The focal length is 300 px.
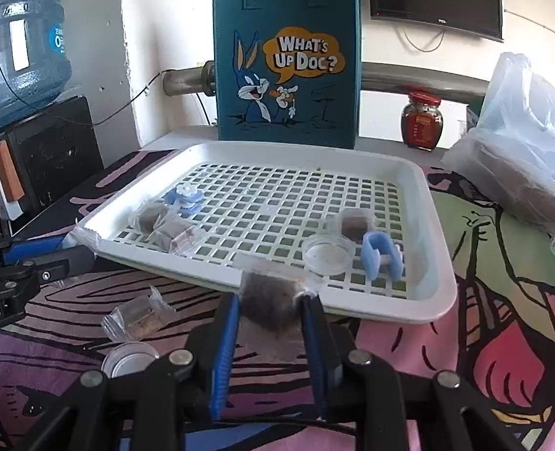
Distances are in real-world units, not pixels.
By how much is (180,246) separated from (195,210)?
0.211 ft

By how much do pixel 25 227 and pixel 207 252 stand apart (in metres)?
0.290

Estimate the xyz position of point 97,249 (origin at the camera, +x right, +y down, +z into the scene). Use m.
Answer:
(-0.117, 0.016, 0.169)

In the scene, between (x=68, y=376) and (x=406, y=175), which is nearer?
(x=68, y=376)

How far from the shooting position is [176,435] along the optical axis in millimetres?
50

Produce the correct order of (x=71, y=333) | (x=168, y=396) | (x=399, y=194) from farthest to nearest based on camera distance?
(x=399, y=194)
(x=71, y=333)
(x=168, y=396)

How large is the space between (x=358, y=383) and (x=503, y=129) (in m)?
0.437

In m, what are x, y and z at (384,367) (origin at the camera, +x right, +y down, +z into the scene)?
(0.030, 0.039, 0.073)

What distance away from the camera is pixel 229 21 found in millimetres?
427

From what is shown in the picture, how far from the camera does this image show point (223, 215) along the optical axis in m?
0.292

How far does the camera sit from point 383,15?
1.150m

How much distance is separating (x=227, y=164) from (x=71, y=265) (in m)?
0.280

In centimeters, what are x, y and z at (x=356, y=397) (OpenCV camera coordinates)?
(2.1, 4.5, 6.8)

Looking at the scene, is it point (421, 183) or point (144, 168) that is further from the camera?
point (144, 168)

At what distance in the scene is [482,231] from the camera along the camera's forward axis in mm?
267

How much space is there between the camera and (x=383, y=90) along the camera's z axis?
521 millimetres

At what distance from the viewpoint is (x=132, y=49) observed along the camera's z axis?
466 mm

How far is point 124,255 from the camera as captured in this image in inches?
7.79

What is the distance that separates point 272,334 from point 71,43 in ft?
2.339

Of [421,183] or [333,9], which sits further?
[333,9]

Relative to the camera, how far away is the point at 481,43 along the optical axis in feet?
3.590

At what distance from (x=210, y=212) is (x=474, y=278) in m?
0.258

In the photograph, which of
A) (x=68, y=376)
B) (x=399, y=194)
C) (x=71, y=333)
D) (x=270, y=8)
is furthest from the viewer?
(x=270, y=8)
